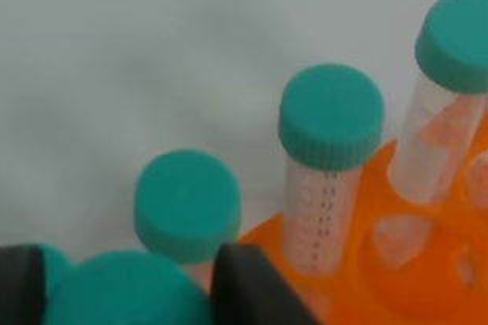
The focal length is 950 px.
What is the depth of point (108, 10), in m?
0.396
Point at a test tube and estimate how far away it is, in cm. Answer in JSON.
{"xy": [473, 36], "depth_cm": 20.5}
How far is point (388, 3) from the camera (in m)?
0.388
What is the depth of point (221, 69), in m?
0.373
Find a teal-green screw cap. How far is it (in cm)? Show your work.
Position in the image: (333, 103)
Endpoints: (331, 64), (331, 171)
Apparent size = 171 - 64 = 107 px
Actual size ≈ 2.3 cm
Depth = focal length · actual size / apparent size = 950 · 2.3 / 107 = 20.4 cm
